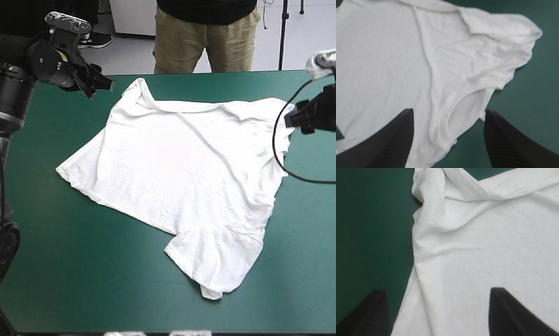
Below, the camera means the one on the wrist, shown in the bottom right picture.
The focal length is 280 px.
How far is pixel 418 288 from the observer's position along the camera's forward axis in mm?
420

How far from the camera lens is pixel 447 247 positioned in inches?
17.13

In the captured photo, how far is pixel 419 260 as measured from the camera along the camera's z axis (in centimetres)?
43.2

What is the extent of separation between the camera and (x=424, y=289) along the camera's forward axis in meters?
0.42

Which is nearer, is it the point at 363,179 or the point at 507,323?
the point at 507,323

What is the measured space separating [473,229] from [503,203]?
2.53 inches

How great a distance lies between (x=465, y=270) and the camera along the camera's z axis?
42.3 cm

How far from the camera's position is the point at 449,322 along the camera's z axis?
0.40 m

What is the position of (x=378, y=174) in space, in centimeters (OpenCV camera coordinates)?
(-12.2, -13.7, 48.4)

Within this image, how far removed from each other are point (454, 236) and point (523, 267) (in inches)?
4.43

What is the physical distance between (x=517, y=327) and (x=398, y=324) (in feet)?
1.12

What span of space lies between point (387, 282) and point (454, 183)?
7.52 inches

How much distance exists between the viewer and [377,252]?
17.37 inches

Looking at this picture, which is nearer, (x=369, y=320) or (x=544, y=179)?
(x=369, y=320)

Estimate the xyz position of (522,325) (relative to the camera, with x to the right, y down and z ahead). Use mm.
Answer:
(22, 22, 88)

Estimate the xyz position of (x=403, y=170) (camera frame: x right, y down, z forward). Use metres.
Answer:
(-0.078, -0.145, 0.483)

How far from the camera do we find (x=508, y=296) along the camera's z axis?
10.9 centimetres

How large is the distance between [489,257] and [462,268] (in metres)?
0.04

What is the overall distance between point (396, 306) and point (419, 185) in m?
0.20

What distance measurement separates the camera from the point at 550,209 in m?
0.44
